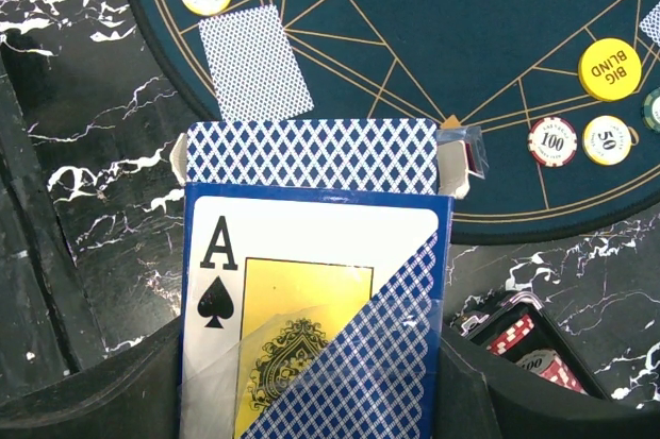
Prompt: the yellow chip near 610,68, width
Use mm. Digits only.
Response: 51

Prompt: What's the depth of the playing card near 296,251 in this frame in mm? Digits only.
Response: 112

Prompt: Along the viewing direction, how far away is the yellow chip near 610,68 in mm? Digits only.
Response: 370

